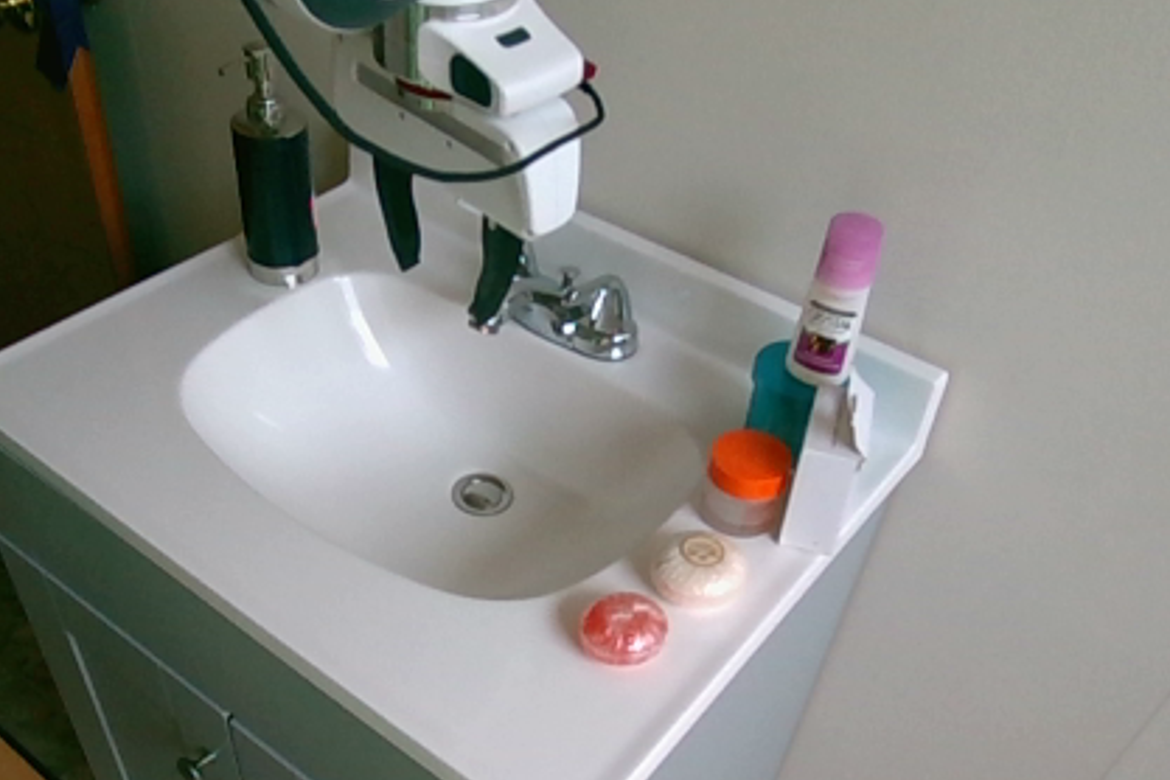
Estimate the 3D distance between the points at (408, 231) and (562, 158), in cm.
17.7
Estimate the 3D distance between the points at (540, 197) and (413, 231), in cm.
17.1
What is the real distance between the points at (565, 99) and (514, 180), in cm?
5.2
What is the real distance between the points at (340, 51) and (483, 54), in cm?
14.8
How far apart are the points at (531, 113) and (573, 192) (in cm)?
5.6
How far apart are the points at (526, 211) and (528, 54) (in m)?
0.084
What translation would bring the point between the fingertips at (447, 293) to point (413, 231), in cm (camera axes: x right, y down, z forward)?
-2.4, -4.3, 0.0
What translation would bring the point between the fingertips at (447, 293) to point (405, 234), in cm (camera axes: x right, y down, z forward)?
-2.9, -4.0, -0.4
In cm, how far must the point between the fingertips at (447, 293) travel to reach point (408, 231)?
5.0
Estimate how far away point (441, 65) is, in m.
0.604
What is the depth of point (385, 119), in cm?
69.5
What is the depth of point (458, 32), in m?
0.592
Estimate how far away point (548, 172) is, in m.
0.622
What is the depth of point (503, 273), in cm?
71.7
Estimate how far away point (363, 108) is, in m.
0.707
